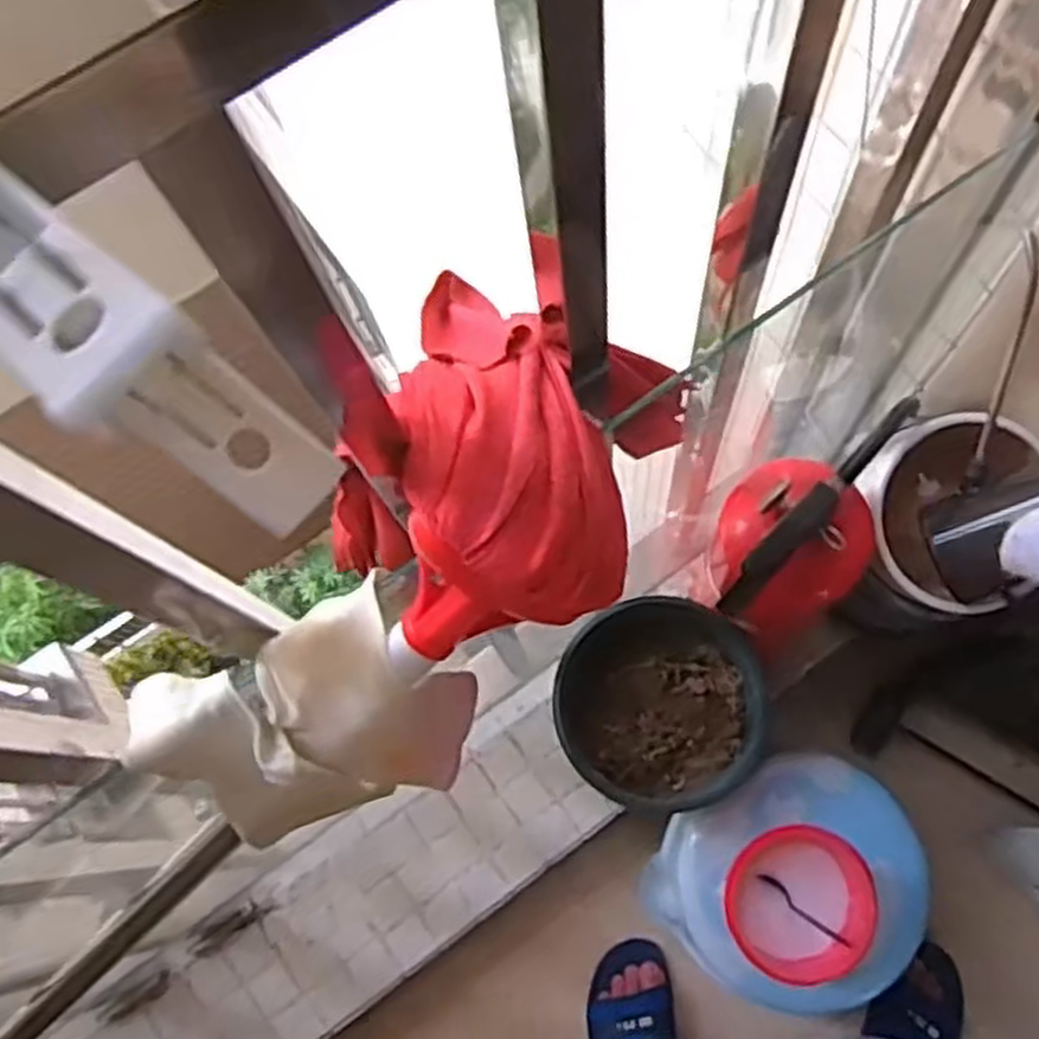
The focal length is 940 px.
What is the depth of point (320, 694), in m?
0.50
